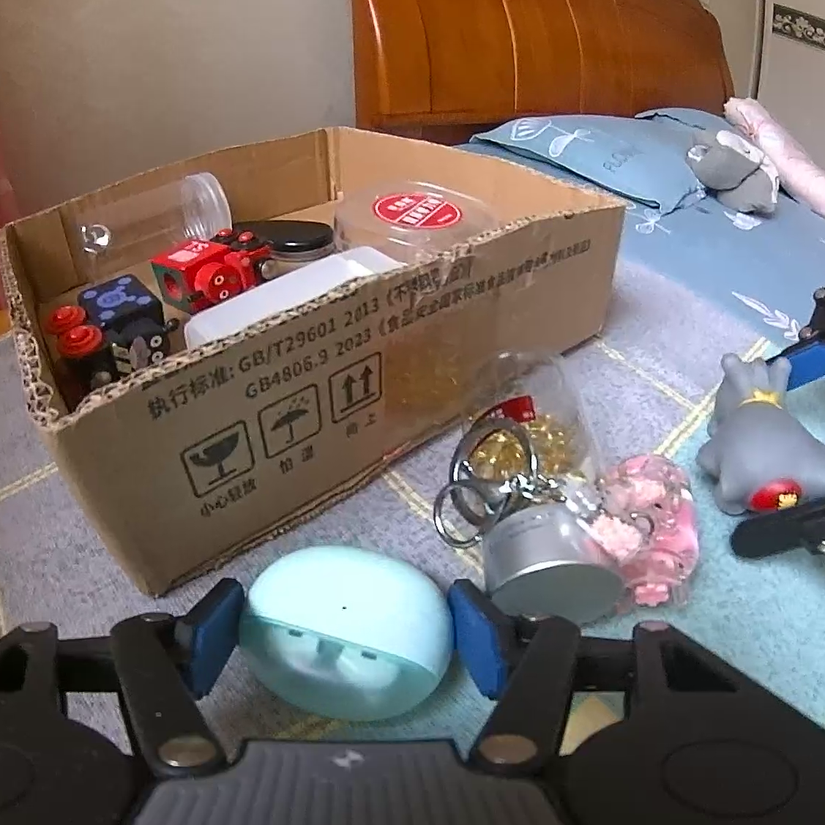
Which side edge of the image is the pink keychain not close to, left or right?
left
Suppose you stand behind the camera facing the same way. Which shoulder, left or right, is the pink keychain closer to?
right
